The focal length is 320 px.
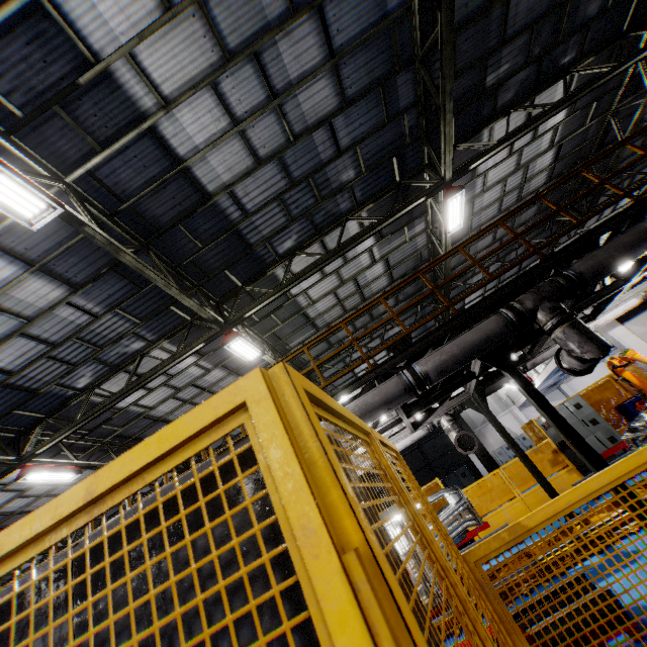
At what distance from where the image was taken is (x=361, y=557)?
1.78 feet

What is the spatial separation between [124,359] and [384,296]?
8.38 m

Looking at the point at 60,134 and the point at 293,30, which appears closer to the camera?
the point at 60,134

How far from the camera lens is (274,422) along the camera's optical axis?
67 cm

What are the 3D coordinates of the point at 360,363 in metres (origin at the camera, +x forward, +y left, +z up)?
(6.59, -0.75, -0.81)

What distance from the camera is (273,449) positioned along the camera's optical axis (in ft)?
2.12

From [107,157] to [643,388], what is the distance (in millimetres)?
13505

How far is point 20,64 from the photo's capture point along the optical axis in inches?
189

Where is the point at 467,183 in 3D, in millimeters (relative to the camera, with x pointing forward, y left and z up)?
(11195, -4985, 4845)

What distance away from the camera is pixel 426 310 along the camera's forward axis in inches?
687

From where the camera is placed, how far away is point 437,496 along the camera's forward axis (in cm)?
619

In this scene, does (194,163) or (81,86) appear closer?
(81,86)

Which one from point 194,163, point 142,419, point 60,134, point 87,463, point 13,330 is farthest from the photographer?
point 142,419

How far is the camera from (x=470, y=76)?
827 cm

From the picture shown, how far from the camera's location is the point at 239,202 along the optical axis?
800cm

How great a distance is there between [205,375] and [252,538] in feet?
41.9

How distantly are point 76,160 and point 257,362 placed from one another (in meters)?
9.24

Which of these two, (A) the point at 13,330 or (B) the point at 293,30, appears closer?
(B) the point at 293,30

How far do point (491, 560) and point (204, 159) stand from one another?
38.3ft

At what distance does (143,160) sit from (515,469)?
13.9 m

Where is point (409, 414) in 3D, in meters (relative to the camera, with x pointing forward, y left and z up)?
(7.73, -2.07, -2.19)

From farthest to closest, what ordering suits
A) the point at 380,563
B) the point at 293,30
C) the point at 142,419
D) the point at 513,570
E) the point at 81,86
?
1. the point at 142,419
2. the point at 293,30
3. the point at 81,86
4. the point at 513,570
5. the point at 380,563

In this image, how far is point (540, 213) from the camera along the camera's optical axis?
15.0 meters
